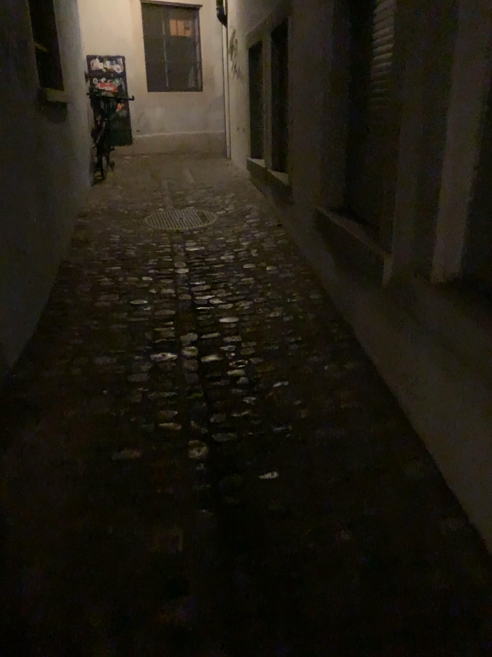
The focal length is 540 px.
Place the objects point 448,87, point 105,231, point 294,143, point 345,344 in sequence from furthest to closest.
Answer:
1. point 105,231
2. point 294,143
3. point 345,344
4. point 448,87

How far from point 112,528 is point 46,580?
0.23 metres

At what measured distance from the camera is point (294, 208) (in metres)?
3.93

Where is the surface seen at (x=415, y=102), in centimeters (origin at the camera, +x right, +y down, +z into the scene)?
(55, -71, 175)

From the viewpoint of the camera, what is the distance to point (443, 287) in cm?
161

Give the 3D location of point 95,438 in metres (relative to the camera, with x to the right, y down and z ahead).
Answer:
(-0.56, 0.44, 2.03)

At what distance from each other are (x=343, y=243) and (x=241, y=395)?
1.01 m

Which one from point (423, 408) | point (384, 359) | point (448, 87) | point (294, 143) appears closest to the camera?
point (448, 87)

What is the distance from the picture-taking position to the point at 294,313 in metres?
2.98

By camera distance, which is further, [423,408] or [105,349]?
[105,349]

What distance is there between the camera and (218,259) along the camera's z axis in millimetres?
3879

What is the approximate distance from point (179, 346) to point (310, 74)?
1.82m

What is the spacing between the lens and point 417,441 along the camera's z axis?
6.37ft

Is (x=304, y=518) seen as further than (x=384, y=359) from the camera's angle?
No

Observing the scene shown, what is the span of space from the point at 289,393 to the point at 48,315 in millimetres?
1526

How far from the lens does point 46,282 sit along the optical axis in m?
3.11

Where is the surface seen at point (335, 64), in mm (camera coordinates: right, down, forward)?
(482, -1364, 2871)

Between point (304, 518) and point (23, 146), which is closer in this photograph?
point (304, 518)

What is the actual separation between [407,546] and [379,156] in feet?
5.00

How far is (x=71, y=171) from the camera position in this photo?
4.92 metres

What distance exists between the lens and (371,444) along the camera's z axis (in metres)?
1.94

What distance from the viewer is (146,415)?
2.18m

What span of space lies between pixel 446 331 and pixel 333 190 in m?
1.70
